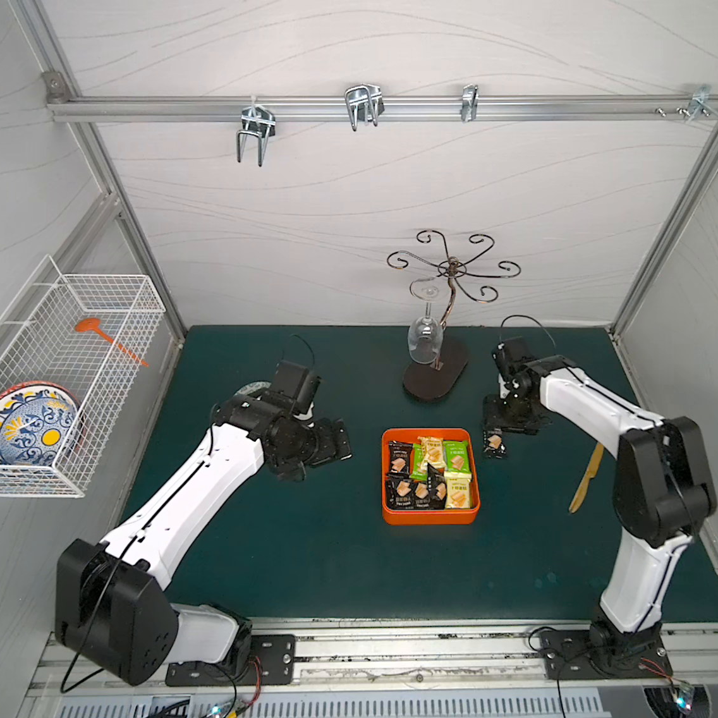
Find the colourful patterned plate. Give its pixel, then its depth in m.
(52, 431), 0.635 m
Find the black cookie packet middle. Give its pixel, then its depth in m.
(436, 476), 0.921 m
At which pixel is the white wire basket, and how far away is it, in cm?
(53, 383), 61.3 cm
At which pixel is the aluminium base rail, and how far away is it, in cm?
(334, 658), 76.2 cm
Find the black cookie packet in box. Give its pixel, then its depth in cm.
(400, 490), 90.6 cm
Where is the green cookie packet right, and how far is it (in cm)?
(456, 453), 96.7 cm
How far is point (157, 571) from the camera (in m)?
0.420
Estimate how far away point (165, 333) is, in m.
1.230
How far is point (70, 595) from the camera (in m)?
0.414
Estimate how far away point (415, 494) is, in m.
0.918
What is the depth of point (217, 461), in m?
0.512
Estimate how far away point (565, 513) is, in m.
0.917
